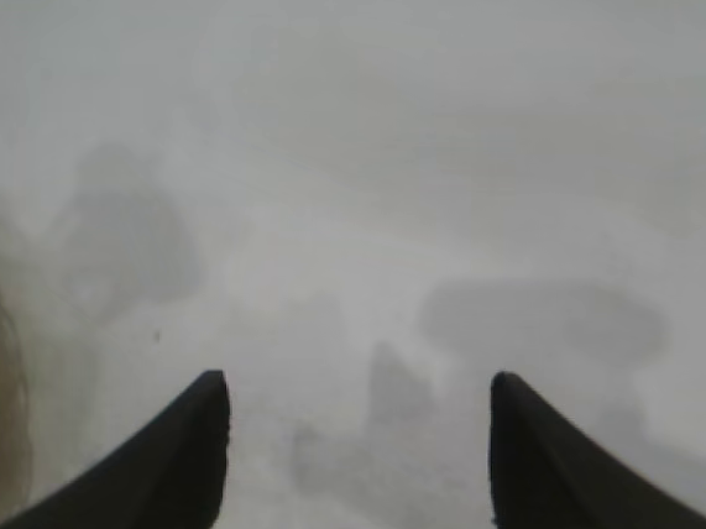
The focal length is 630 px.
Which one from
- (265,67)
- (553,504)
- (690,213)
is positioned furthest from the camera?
(265,67)

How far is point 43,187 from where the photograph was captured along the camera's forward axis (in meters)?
0.312

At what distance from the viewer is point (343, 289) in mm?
256

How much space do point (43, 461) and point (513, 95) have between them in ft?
0.822

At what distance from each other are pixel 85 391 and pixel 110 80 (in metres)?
0.150

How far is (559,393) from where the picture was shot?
22.5 cm

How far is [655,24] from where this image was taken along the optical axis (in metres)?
0.245

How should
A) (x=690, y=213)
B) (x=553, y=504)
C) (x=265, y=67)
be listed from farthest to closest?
(x=265, y=67) → (x=690, y=213) → (x=553, y=504)

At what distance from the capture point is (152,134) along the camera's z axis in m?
0.301

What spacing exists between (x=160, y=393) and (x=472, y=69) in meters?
0.188

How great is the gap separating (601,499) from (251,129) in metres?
0.239

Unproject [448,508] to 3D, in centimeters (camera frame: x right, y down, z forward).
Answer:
(3.4, 8.6, 22.7)

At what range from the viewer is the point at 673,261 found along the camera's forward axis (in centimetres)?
22.4

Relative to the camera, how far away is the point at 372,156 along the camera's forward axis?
26.6 cm

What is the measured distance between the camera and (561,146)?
24.5cm

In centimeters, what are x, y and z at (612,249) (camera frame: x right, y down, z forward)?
(9.5, -0.6, 23.1)

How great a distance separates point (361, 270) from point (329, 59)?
9.9 cm

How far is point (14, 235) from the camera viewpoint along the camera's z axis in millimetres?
310

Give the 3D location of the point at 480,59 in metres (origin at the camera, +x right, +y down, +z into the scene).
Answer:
(0.053, -0.085, 0.262)

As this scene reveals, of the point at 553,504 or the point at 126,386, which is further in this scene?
the point at 126,386

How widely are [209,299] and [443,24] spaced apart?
155mm

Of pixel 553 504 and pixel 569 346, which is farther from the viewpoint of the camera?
pixel 569 346
